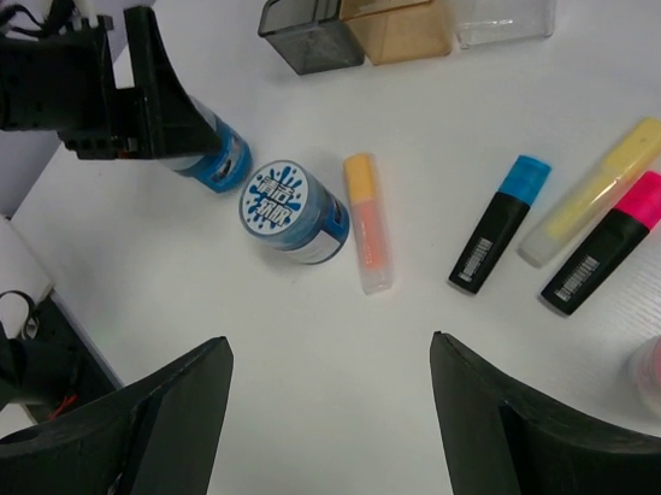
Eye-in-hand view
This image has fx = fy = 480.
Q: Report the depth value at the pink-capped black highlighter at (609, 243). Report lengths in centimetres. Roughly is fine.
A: Its depth is about 30 centimetres.
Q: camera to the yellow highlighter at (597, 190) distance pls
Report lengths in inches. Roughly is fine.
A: About 12 inches.
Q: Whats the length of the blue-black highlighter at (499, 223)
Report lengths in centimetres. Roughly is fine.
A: Around 11 centimetres, longest side.
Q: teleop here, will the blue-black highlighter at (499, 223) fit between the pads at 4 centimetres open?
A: yes
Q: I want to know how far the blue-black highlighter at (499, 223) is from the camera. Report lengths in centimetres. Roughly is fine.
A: Roughly 33 centimetres.
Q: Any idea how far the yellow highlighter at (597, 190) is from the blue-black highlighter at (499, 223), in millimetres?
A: I'd say 66 millimetres.
